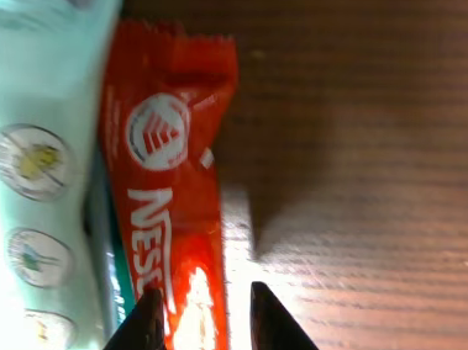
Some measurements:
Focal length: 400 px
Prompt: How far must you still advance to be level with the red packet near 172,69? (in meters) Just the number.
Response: 0.020

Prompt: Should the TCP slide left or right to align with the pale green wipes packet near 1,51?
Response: left

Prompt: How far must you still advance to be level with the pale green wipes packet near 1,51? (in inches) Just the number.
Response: 0.3

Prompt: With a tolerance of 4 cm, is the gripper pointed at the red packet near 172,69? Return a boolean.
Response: false

